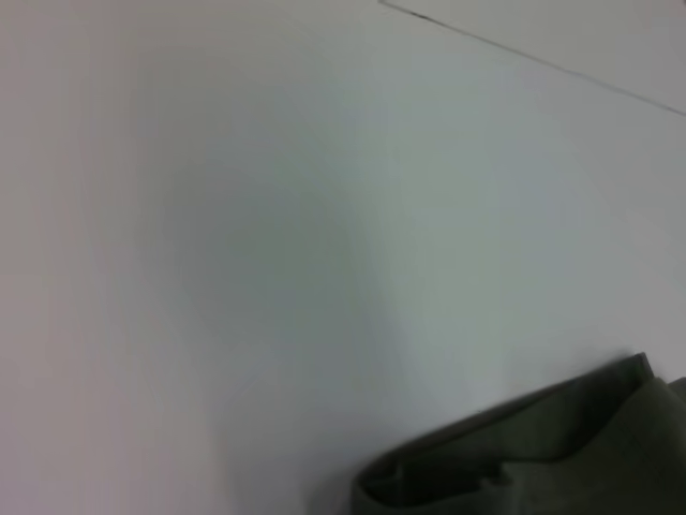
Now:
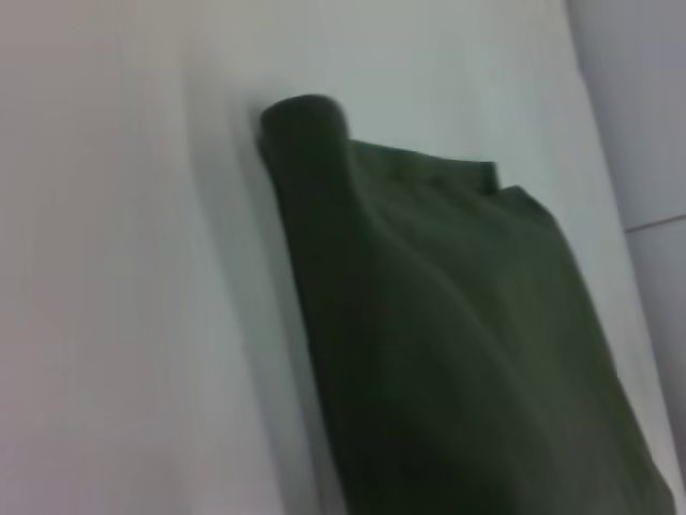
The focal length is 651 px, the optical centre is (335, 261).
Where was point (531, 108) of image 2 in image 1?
[680, 226]
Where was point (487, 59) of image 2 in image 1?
[604, 194]
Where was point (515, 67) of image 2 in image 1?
[648, 182]
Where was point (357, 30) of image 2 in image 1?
[402, 255]
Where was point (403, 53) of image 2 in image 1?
[474, 250]
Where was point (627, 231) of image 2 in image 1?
out of view
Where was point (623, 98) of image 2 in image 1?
out of view
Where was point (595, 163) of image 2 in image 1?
out of view
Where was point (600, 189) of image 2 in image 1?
out of view
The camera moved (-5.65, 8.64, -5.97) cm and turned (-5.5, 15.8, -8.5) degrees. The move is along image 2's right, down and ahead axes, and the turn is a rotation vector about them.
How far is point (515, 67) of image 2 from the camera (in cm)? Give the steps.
Match in image 1: (648, 182)
Lens distortion: small
Corrected for the turn = (648, 182) rotated by (5.5, -15.8, 8.5) degrees = (463, 159)
Disparity in y = 159 - 67 = 92 px
Pixels from centre = 159 - 261 = -102 px
Depth = (focal length · move down - pixels from centre · move ahead) / disparity = (651 · 8.64 - (-102) · (-5.97)) / 92 = (5624.64 - 608.94) / 92 = 5015.7 / 92 = 54.5 cm
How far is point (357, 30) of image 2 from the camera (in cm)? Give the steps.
Match in image 1: (402, 255)
Lens distortion: small
Corrected for the turn = (402, 255) rotated by (5.5, -15.8, 8.5) degrees = (226, 188)
Disparity in y = 188 - 30 = 158 px
Pixels from centre = 188 - 261 = -73 px
Depth = (focal length · move down - pixels from centre · move ahead) / disparity = (651 · 8.64 - (-73) · (-5.97)) / 158 = (5624.64 - 435.81) / 158 = 5188.83 / 158 = 32.8 cm
